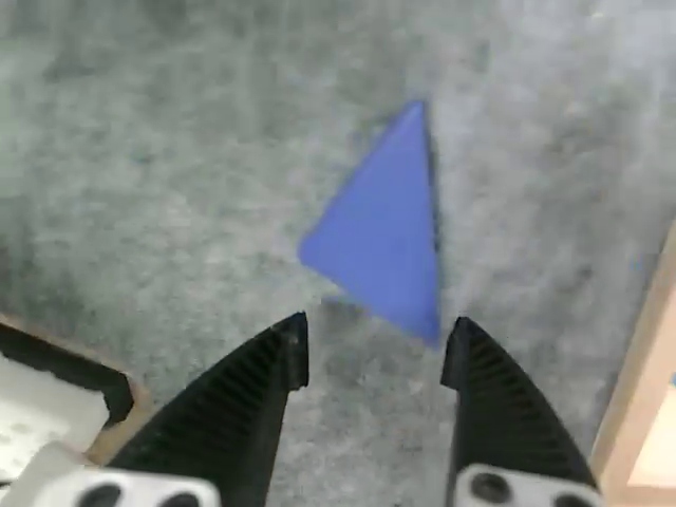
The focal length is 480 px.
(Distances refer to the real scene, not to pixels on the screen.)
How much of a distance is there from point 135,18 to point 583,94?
101 millimetres

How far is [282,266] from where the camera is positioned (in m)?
0.13

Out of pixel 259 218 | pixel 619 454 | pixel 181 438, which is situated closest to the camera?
pixel 181 438

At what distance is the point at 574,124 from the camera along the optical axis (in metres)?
0.11

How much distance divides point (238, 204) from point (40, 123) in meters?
0.05

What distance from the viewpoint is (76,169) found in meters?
0.12

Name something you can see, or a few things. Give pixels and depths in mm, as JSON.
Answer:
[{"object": "blue triangle", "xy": [386, 233], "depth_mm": 120}]

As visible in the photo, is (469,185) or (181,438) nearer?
(181,438)

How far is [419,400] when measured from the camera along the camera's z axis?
15.3 cm

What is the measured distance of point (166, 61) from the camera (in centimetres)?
10.7

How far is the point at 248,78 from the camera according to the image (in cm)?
10.9

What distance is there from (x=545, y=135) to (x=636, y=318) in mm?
64

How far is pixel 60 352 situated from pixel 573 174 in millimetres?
150

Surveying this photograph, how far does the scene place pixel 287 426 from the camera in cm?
15.7

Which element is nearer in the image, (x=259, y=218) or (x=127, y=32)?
(x=127, y=32)

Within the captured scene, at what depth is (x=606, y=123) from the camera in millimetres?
114

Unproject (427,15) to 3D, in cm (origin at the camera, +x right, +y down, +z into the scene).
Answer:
(2.0, -5.0, 10.3)

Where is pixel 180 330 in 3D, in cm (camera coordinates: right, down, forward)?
(-4.4, 2.4, 14.0)
